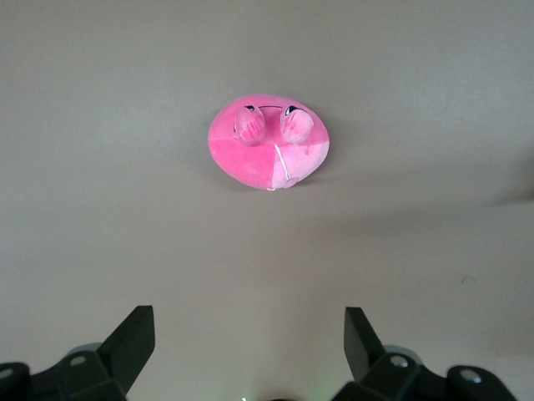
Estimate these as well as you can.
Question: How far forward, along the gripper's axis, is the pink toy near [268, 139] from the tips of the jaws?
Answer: 30 cm

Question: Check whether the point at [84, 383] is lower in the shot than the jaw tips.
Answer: yes

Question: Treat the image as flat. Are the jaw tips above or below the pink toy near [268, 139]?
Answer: below

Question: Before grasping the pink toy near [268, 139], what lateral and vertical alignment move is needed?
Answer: 1 cm to the right, 13 cm up

